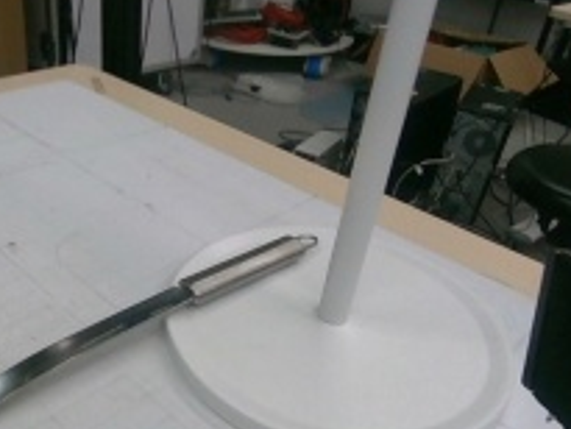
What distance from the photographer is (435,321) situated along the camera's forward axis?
1.283 feet

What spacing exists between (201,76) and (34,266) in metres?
2.687

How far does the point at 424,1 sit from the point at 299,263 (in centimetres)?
19.1

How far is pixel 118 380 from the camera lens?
0.319m

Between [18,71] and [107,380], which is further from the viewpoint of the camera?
[18,71]

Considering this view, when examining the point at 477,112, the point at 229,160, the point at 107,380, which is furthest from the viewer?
the point at 477,112

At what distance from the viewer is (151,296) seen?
13.96 inches

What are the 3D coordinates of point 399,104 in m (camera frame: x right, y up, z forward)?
(0.054, 0.054, 0.316)

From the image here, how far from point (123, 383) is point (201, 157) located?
0.305 metres

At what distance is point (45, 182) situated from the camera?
0.501m

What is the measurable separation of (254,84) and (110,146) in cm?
239.5

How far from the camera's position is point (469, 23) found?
3288mm

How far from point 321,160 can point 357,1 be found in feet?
6.248

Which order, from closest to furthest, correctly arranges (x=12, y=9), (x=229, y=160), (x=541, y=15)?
(x=229, y=160)
(x=12, y=9)
(x=541, y=15)

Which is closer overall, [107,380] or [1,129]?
[107,380]

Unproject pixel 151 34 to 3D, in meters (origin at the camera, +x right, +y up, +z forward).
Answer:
(-0.580, 0.777, 2.598)

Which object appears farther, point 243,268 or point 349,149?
point 349,149

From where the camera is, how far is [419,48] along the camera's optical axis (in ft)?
1.008

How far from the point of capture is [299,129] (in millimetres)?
2509

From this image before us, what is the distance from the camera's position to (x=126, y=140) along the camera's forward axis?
1.965 feet

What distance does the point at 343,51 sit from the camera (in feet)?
11.063

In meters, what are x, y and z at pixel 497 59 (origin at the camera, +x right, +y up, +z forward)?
(0.802, 0.597, 2.575)

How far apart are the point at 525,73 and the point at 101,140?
7.984ft
